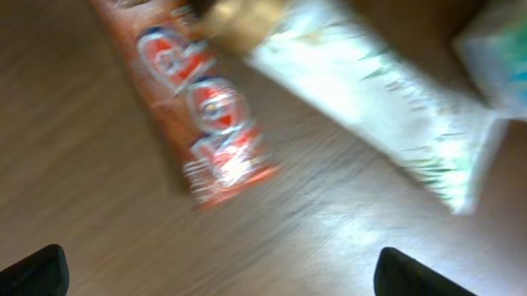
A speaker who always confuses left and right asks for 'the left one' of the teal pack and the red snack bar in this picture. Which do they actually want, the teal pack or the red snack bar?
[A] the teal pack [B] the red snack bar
A
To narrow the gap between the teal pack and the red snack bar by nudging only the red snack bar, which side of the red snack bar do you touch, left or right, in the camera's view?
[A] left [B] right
A
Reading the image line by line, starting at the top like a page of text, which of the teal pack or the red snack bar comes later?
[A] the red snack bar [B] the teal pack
A
